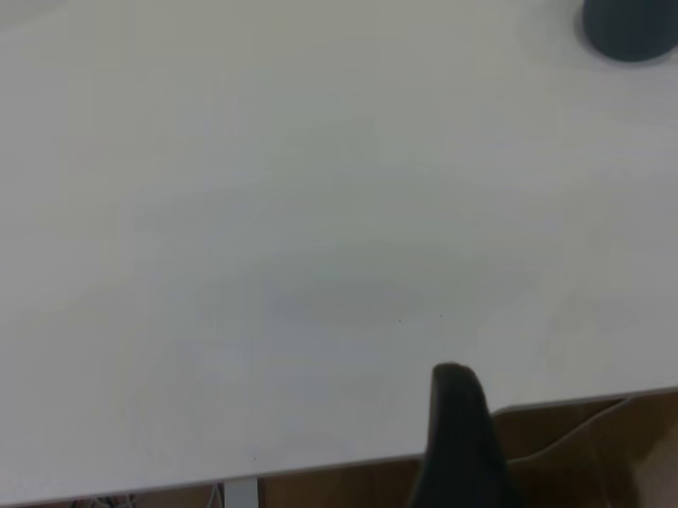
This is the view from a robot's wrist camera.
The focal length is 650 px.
Give me the depth of point (548, 312). No need to be exact. Spell it out.
Nineteen inches.
Give me the depth of point (287, 455). No need to be exact. Spell it out.
Eighteen inches.
Give me the depth of point (326, 290). No need to be exact. Spell it out.
Twenty inches.
Give me the depth of point (289, 142). No need to be exact. Spell it out.
Twenty-two inches.
